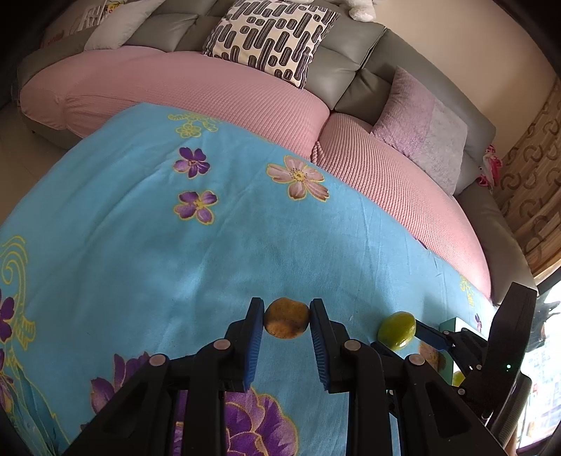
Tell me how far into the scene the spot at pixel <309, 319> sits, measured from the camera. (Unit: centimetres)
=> 11.4
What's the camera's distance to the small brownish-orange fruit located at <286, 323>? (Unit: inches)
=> 4.3
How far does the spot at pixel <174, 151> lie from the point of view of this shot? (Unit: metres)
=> 0.210
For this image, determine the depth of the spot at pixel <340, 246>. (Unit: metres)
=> 0.243
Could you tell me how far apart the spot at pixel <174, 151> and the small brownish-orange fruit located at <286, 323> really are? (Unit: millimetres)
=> 223
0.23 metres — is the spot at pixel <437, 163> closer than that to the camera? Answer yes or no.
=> no
